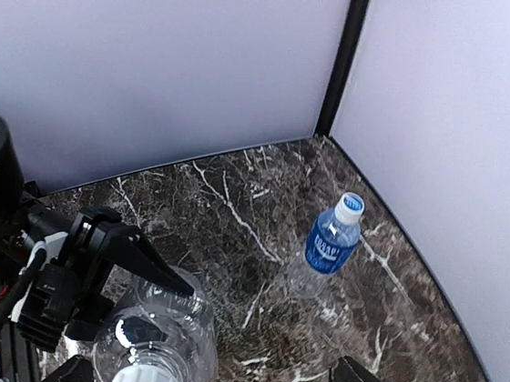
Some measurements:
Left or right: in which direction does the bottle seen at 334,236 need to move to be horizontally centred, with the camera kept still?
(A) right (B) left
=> (B) left
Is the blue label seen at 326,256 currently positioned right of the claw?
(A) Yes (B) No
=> (A) Yes
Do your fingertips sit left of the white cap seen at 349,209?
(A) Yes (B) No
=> (A) Yes
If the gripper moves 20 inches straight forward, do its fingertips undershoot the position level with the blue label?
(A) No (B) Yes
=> (A) No
